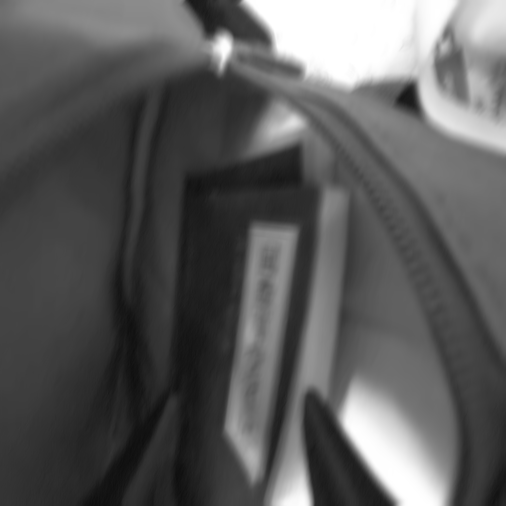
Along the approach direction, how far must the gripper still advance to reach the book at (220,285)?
approximately 5.4cm
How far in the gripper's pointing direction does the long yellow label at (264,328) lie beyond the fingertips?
approximately 2.3cm
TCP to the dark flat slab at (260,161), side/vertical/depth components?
right: 1.2cm, then up: 6.1cm, then forward: 7.5cm
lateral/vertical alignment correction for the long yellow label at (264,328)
right: 1.1cm, then up: 1.2cm
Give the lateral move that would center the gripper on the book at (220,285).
left: 0.8cm
